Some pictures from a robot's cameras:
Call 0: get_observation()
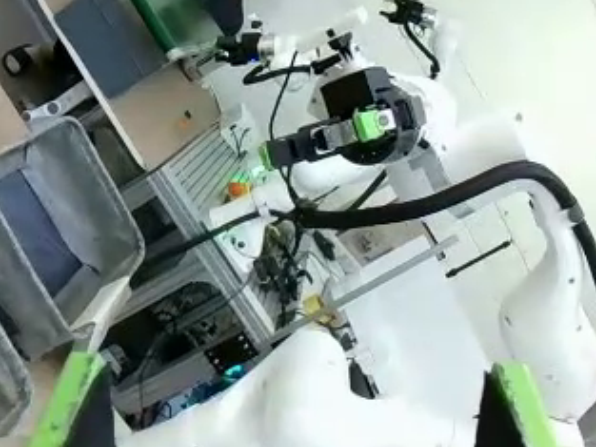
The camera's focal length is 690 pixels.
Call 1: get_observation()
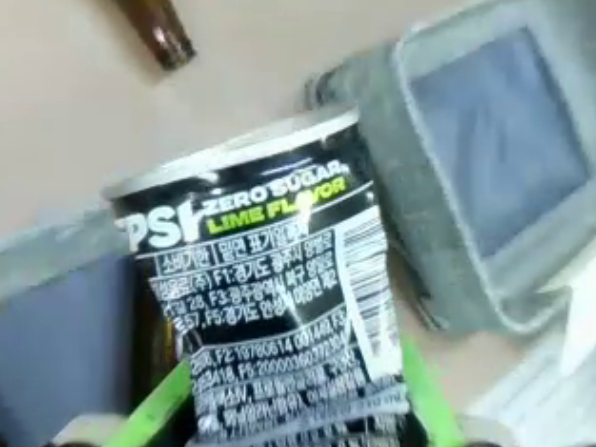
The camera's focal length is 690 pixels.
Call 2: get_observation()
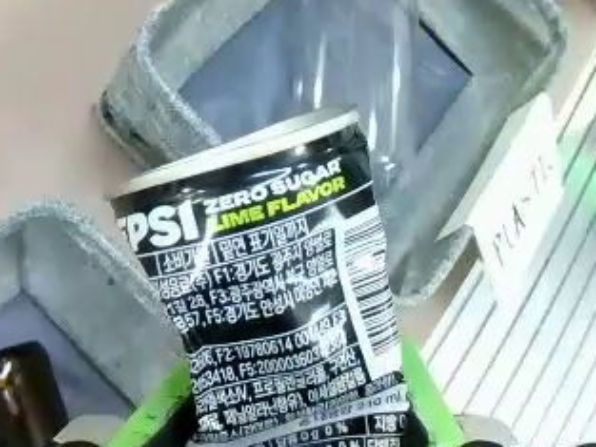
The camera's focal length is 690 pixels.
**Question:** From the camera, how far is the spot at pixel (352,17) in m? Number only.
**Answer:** 0.51

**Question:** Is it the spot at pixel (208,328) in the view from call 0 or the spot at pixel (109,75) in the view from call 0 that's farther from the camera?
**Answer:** spot at pixel (208,328) in the view from call 0

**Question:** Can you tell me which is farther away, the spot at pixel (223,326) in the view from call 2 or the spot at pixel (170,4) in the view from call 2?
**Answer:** spot at pixel (170,4) in the view from call 2

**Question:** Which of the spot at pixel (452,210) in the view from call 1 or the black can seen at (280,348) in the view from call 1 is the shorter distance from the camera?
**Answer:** black can seen at (280,348) in the view from call 1

